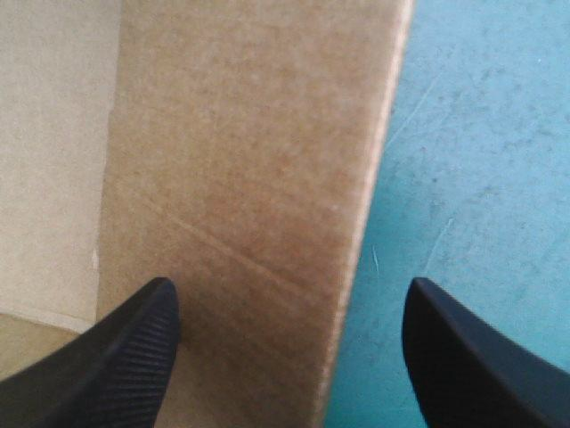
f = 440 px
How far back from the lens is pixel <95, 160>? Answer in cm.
Estimated at 20.7 centimeters.

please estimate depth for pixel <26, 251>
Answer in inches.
8.5 inches or so.

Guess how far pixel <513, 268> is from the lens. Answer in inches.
That's 7.6 inches.

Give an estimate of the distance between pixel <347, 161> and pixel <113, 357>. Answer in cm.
Roughly 5.6 centimeters.

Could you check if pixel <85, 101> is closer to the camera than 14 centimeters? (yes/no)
no

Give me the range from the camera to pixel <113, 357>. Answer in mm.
Its depth is about 81 millimeters.

